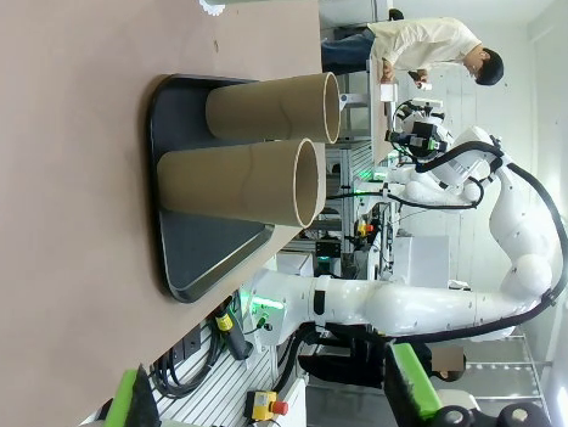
Is the spot at (x=38, y=191) or is the spot at (x=136, y=194) the farther one from the camera? the spot at (x=136, y=194)
How much more distant from the viewpoint is the spot at (x=550, y=21) than the spot at (x=472, y=147)? 306.4 cm
How far into the scene is the spot at (x=240, y=275), counting from the camera? 66.5 cm
Distance, the spot at (x=240, y=275) to the spot at (x=472, y=147)? 62.3 cm
depth of the spot at (x=291, y=426) 120.2 cm
Please report the distance between the lens and the spot at (x=117, y=320). 39.0 cm
Give an estimate of the distance between the spot at (x=38, y=191) and the spot at (x=117, y=320). 15.3 cm
need distance the spot at (x=550, y=21) to the spot at (x=291, y=426) 494.2 cm
